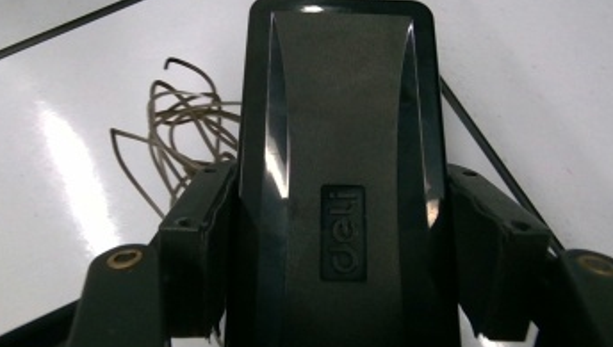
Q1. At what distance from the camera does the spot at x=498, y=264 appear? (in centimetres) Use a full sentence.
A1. The z-distance from the camera to the spot at x=498, y=264 is 6 cm.

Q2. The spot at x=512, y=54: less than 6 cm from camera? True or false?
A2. false

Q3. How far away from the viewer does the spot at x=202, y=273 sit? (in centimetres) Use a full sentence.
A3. The spot at x=202, y=273 sits 6 cm from the camera.

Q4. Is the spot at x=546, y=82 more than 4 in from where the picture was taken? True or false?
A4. true

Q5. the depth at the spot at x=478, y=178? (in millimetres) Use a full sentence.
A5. The camera sees the spot at x=478, y=178 at a depth of 85 mm.

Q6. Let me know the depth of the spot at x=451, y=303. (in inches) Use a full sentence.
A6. From the viewpoint of this photo, the spot at x=451, y=303 is 3 in away.

